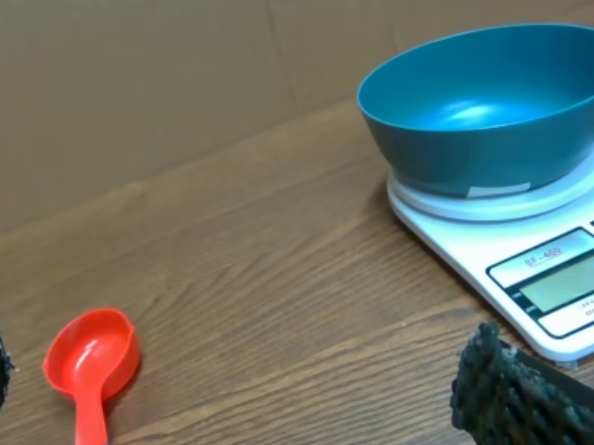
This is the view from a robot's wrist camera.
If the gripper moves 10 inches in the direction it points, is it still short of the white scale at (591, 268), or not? no
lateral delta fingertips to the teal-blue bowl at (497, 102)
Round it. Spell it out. right by eight inches
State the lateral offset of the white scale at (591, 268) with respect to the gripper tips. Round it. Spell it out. right by eight inches
